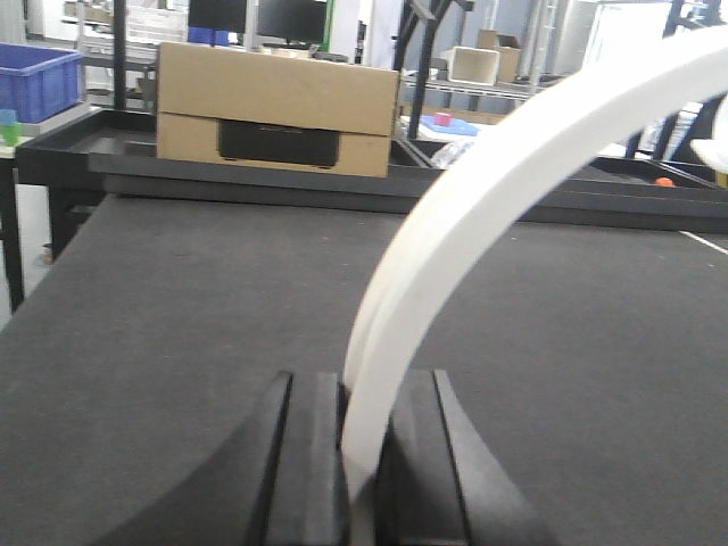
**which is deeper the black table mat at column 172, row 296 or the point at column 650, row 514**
the black table mat at column 172, row 296

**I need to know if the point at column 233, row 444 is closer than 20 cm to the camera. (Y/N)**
Y

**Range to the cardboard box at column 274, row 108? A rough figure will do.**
about 102 cm

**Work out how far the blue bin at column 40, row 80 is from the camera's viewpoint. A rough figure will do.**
about 146 cm

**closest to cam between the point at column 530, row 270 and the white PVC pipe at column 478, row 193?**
the white PVC pipe at column 478, row 193

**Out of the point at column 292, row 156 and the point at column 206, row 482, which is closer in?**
the point at column 206, row 482

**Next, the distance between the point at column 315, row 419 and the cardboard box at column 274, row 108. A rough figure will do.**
about 98 cm

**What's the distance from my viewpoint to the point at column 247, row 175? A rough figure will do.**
about 103 cm

